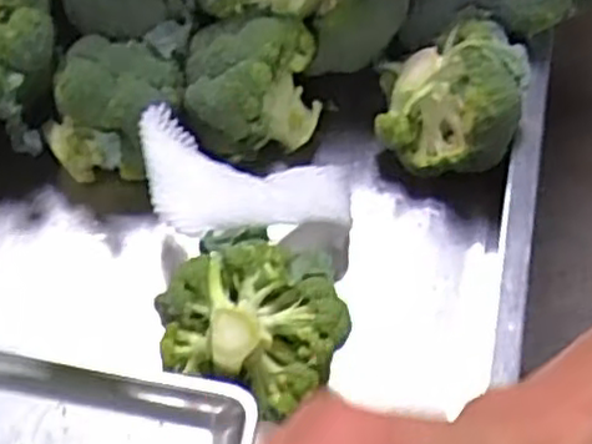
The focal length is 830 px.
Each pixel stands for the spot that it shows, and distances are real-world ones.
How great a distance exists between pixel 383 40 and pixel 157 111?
0.215 metres

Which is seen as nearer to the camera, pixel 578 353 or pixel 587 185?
pixel 578 353

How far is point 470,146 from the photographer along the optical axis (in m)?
0.638

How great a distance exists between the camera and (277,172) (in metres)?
0.611

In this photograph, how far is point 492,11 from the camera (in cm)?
67.7

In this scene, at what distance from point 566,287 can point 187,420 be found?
4.187ft

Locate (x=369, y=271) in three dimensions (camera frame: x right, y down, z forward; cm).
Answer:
(7.4, 5.0, 85.7)

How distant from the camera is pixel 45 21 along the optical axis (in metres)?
0.603

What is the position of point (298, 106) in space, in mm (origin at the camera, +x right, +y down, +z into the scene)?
(1, -92, 669)

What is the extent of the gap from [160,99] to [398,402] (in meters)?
0.459

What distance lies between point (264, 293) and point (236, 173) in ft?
0.341

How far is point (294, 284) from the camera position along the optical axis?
529 mm

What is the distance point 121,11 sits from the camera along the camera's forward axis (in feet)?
2.020

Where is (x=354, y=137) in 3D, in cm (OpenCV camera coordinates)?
(5.0, -7.3, 72.9)

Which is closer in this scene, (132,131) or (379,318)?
(132,131)

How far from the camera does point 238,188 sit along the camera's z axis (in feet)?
1.892

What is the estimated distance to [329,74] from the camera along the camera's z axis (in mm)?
711

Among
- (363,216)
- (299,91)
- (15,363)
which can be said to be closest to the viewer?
(15,363)

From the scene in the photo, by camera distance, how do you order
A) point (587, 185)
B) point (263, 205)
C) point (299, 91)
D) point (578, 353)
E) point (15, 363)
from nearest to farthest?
point (578, 353), point (15, 363), point (263, 205), point (299, 91), point (587, 185)

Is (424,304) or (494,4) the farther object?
(424,304)

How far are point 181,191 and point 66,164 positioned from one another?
0.132m

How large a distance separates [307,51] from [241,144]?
8.9 cm

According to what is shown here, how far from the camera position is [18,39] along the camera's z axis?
1.920ft
